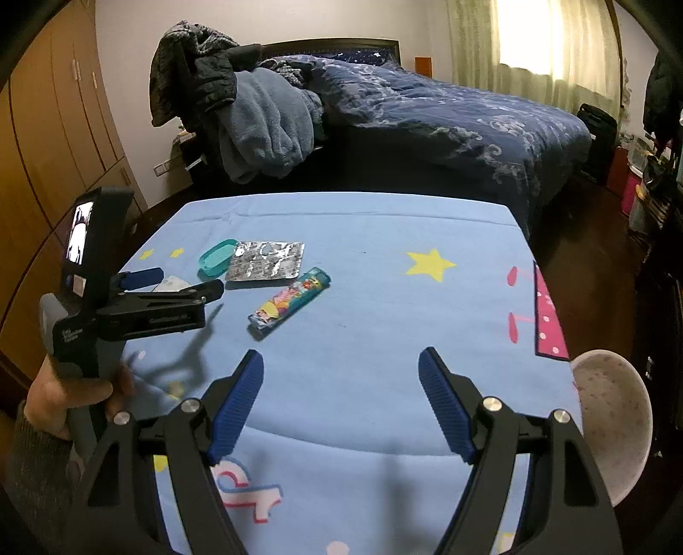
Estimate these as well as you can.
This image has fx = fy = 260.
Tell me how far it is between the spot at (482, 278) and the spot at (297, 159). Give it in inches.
25.3 in
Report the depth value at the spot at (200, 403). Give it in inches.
2.8 in
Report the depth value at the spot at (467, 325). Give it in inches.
7.6 in
